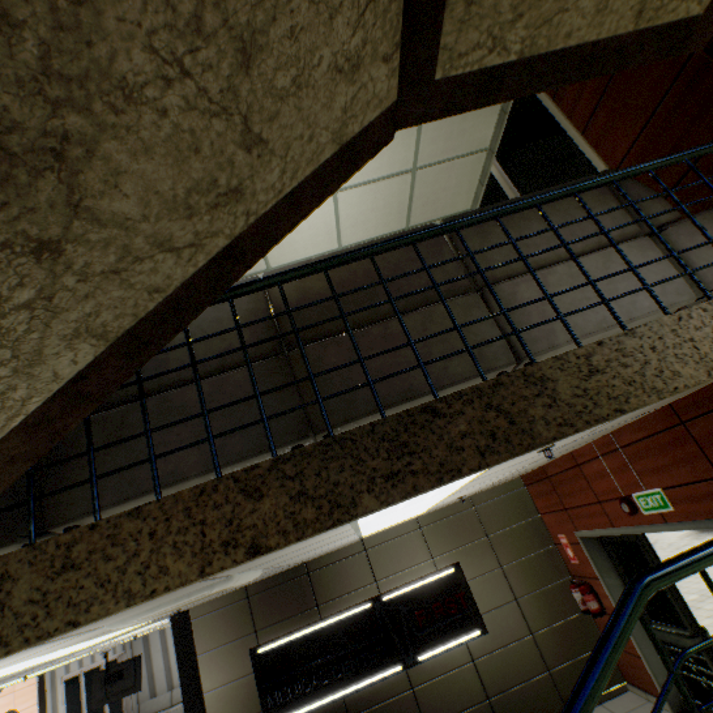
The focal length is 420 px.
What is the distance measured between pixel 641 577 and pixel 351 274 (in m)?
1.78

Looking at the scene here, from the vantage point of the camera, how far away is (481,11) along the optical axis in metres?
1.97

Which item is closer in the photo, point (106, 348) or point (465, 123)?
point (106, 348)

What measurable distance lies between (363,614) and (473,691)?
1.90 meters

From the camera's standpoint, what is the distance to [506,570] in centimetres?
671

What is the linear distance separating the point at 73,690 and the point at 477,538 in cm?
1484

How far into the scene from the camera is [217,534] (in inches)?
55.5

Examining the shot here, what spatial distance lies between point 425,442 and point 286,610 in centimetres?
640

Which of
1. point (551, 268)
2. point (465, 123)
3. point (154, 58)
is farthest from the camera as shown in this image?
point (465, 123)

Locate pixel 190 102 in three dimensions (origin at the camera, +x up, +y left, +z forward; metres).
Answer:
(0.77, 0.50, 1.29)

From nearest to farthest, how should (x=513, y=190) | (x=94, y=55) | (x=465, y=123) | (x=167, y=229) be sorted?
(x=94, y=55), (x=167, y=229), (x=465, y=123), (x=513, y=190)

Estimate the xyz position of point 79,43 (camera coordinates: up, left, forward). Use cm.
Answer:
(72, 64, 100)

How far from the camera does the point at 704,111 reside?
2725mm

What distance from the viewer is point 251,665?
247 inches

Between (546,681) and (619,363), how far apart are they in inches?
267

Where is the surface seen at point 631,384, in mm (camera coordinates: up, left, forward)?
(-111, -1067, 1601)

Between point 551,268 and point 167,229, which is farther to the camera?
point 551,268

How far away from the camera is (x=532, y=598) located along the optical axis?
6.53 metres

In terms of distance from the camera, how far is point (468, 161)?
521 centimetres

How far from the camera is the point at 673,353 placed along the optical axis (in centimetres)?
165

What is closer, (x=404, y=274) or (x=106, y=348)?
(x=106, y=348)

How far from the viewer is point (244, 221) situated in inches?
70.0

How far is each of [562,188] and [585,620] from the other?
6.92 metres
